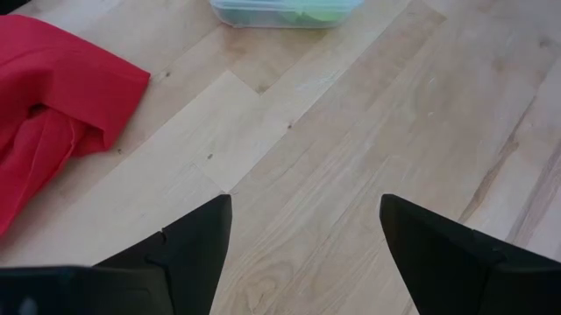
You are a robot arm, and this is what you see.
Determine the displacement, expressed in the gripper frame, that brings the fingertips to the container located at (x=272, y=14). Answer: Left 2.2 cm; up 9.8 cm; forward 23.0 cm
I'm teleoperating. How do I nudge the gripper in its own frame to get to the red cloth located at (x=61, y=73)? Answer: Left 18.9 cm; up 4.4 cm; forward 14.0 cm
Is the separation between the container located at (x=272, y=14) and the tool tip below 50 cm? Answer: Yep
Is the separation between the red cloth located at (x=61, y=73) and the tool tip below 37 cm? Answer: Yep
